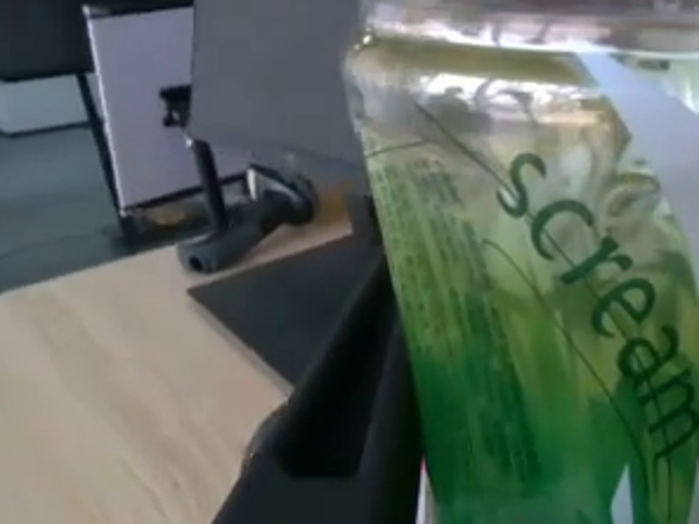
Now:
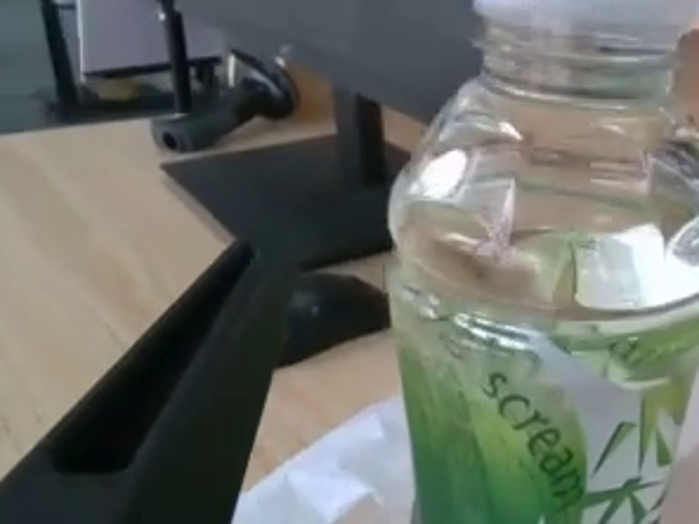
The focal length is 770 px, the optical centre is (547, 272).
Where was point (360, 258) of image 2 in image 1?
hidden
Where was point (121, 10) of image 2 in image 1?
[152, 142]
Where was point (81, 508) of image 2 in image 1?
on the gripper
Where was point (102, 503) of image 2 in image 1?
on the gripper
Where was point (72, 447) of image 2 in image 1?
on the gripper
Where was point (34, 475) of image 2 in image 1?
on the gripper
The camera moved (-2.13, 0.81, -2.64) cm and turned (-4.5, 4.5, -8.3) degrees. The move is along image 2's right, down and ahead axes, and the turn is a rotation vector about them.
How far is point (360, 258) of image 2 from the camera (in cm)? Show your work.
Same point in image 1: hidden, so can't triangulate
Depth ≈ 49.6 cm
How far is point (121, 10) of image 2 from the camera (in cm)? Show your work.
Same point in image 1: (152, 142)
Lens distortion: small
With the camera's turn undone = (152, 142) rotated by (4.5, -4.5, 8.3) degrees = (93, 7)
Shift in x = 93 − 121 = -28 px
Pixels from centre = 93 − 547 = -454 px
Depth = (focal length × move right − pixels from centre × move ahead) / shift = (770 × (-2.13) − (-454) × (-2.64)) / (-28) = (-1640.1 − 1198.56) / (-28) = -2838.66 / (-28) = 101.4 cm
